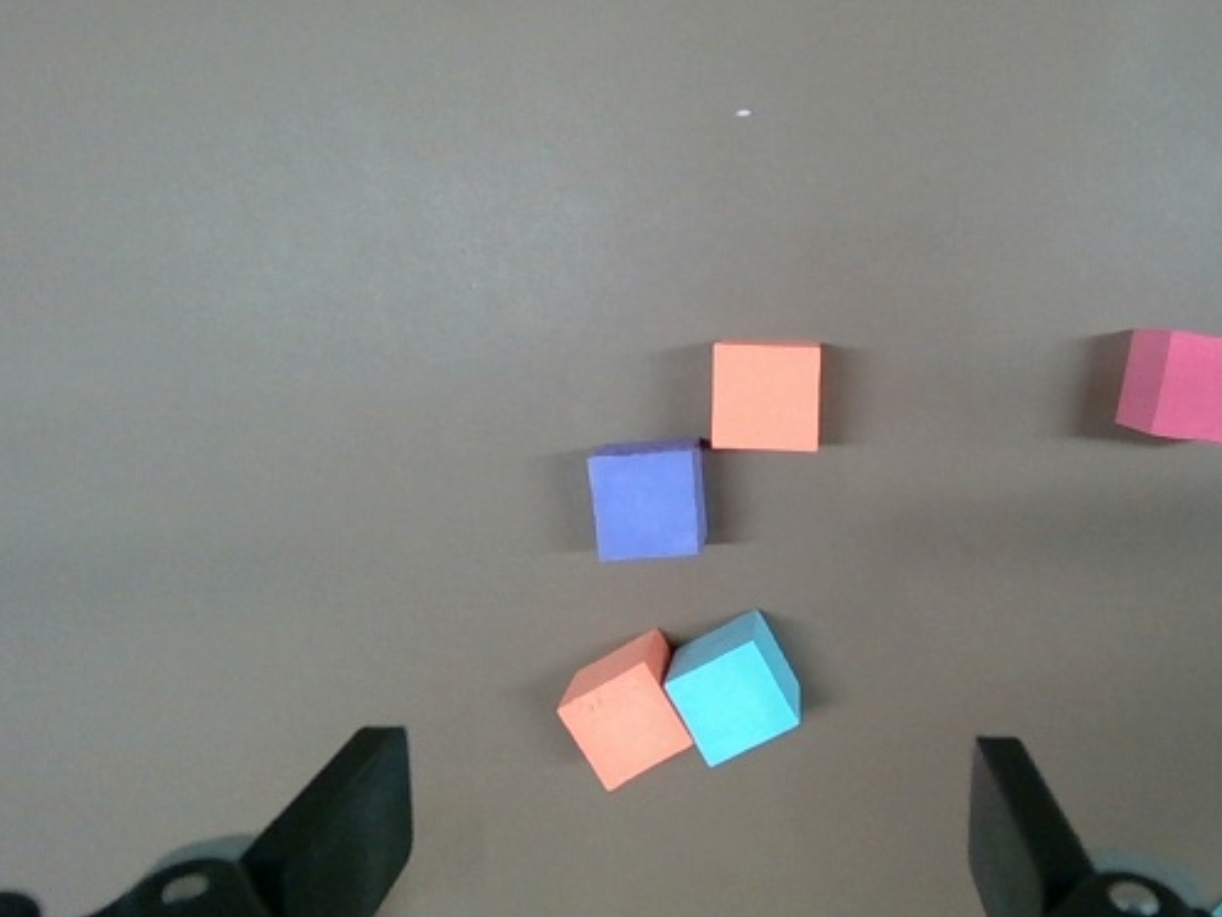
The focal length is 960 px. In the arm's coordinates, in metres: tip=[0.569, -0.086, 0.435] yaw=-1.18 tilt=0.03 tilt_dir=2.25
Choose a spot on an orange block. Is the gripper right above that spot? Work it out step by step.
Orange block: pixel (614, 708)
Spot straight below the gripper: (754, 456)
Offset right in the image ≈ -0.085 m
Offset up in the image ≈ -0.144 m
Image right, in the arm's axes = (cos(yaw), sin(yaw)) = (cos(-1.18), sin(-1.18)) = (0.381, -0.925)
Image up, in the arm's axes = (-sin(yaw), cos(yaw)) = (0.925, 0.381)
Move = offset right * image right + offset up * image up = -0.085 * (0.381, -0.925) + (-0.144) * (0.925, 0.381) = (-0.166, 0.024) m
New position = tip + move = (0.569, -0.086) + (-0.166, 0.024) = (0.403, -0.062) m
Distance to move = sqrt((-0.166)^2 + 0.024^2) = 0.168 m
Lined up (within 0.02 m)? 0.168 >= 0.02, so no
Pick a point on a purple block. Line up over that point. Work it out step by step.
Purple block: pixel (649, 489)
Spot straight below the gripper: (754, 456)
Offset right in the image ≈ -0.060 m
Offset up in the image ≈ -0.011 m
Image right, in the arm's axes = (cos(yaw), sin(yaw)) = (cos(-1.18), sin(-1.18)) = (0.381, -0.925)
Image up, in the arm's axes = (-sin(yaw), cos(yaw)) = (0.925, 0.381)
Move = offset right * image right + offset up * image up = -0.060 * (0.381, -0.925) + (-0.011) * (0.925, 0.381) = (-0.033, 0.051) m
New position = tip + move = (0.569, -0.086) + (-0.033, 0.051) = (0.536, -0.035) m
Distance to move = sqrt((-0.033)^2 + 0.051^2) = 0.061 m
Lined up to begin with (within 0.02 m)? 0.061 >= 0.02, so no
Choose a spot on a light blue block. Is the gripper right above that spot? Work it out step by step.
Light blue block: pixel (730, 679)
Spot straight below the gripper: (754, 456)
Offset right in the image ≈ -0.016 m
Offset up in the image ≈ -0.125 m
Image right, in the arm's axes = (cos(yaw), sin(yaw)) = (cos(-1.18), sin(-1.18)) = (0.381, -0.925)
Image up, in the arm's axes = (-sin(yaw), cos(yaw)) = (0.925, 0.381)
Move = offset right * image right + offset up * image up = -0.016 * (0.381, -0.925) + (-0.125) * (0.925, 0.381) = (-0.122, -0.033) m
New position = tip + move = (0.569, -0.086) + (-0.122, -0.033) = (0.447, -0.119) m
Distance to move = sqrt((-0.122)^2 + (-0.033)^2) = 0.126 m
Lined up (within 0.02 m)? 0.126 >= 0.02, so no
